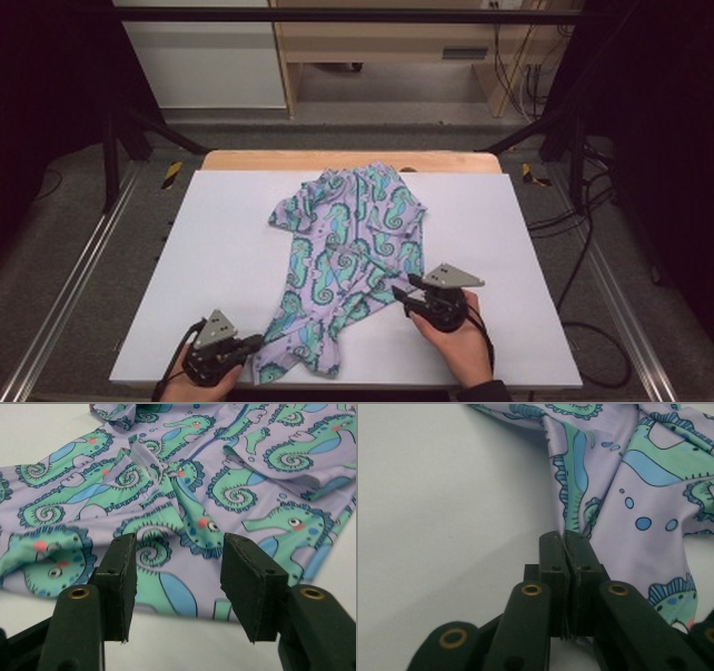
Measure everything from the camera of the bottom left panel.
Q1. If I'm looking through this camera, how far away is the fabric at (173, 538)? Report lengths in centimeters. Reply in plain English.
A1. The camera sees the fabric at (173, 538) at a depth of 17.4 cm.

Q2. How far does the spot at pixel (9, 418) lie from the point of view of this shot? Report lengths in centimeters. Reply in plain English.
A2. From where the picture was taken, the spot at pixel (9, 418) is about 34.5 cm away.

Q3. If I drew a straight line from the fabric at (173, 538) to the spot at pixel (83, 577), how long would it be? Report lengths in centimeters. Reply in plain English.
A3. The distance separating the fabric at (173, 538) and the spot at pixel (83, 577) is roughly 6.9 cm.

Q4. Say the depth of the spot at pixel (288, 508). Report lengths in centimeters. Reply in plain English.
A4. The spot at pixel (288, 508) has a depth from the camera of 19.5 cm.

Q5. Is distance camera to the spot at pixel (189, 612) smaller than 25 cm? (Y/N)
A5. Y

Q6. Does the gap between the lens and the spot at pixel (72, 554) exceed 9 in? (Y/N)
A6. N

